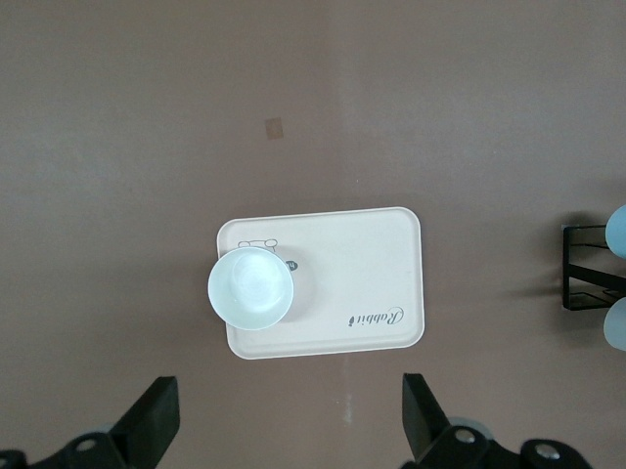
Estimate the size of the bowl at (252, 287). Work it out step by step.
True size ≈ 11.8 cm
Opposite edges: (207, 289), (292, 289)
Size in the image = 292 - 207 = 85 px
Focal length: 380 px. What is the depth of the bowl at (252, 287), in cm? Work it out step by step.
Distance = focal length · true size / size in the image = 380 · 11.8 / 85 = 52.8 cm
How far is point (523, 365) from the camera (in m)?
0.603
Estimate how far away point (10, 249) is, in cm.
57.5
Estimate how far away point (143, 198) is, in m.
0.567
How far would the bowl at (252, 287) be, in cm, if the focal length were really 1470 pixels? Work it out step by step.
Distance = focal length · true size / size in the image = 1470 · 11.8 / 85 = 204.1 cm
